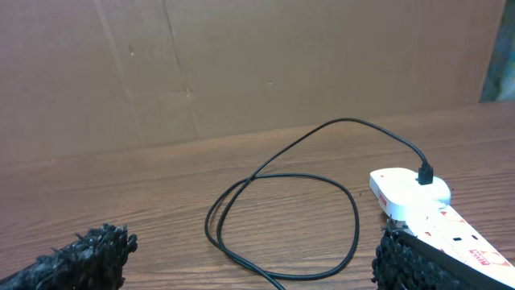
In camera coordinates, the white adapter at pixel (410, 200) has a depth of 28.3 centimeters.
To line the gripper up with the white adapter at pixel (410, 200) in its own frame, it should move 16.9 centimeters right and 10.2 centimeters down.
